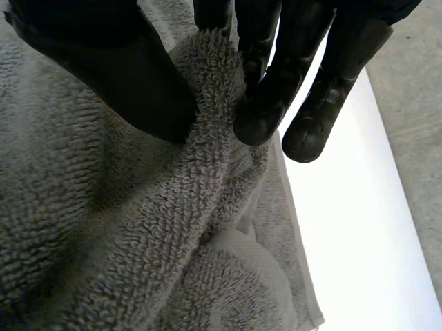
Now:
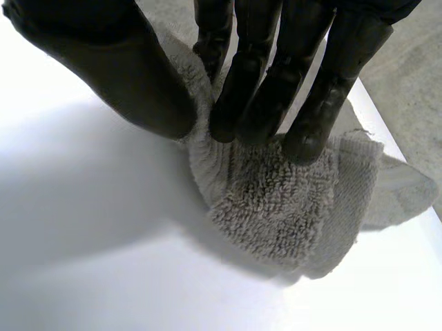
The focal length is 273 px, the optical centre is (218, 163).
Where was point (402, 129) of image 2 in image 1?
[420, 199]
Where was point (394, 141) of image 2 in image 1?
[407, 210]
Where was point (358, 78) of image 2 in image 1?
[386, 136]
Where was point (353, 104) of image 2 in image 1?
[370, 164]
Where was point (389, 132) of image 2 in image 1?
[406, 199]
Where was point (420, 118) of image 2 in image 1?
out of view
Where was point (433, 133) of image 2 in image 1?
out of view
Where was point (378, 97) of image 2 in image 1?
[401, 160]
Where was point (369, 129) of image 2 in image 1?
[381, 193]
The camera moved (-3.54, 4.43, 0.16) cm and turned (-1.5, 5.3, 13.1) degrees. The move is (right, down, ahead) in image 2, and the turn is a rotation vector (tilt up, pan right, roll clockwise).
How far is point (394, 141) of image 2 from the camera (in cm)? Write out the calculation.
Same point in image 1: (407, 210)
Lens distortion: small
Corrected for the turn = (407, 210) rotated by (1.5, -5.3, -13.1) degrees = (376, 162)
Shift in y = 162 − 141 = 21 px
Pixels from centre = 162 − 163 = -1 px
Depth = (focal length × move down − pixels from centre × move ahead) / shift = (273 × 4.43 − (-1) × 0.16) / 21 = (1209.39 − (-0.16)) / 21 = 1209.55 / 21 = 57.6 cm
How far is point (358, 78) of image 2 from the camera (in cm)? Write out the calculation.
Same point in image 1: (386, 136)
Lens distortion: small
Corrected for the turn = (386, 136) rotated by (1.5, -5.3, -13.1) degrees = (343, 97)
Shift in y = 97 − 78 = 19 px
Pixels from centre = 97 − 163 = -66 px
Depth = (focal length × move down − pixels from centre × move ahead) / shift = (273 × 4.43 − (-66) × 0.16) / 19 = (1209.39 − (-10.56)) / 19 = 1219.95 / 19 = 64.2 cm
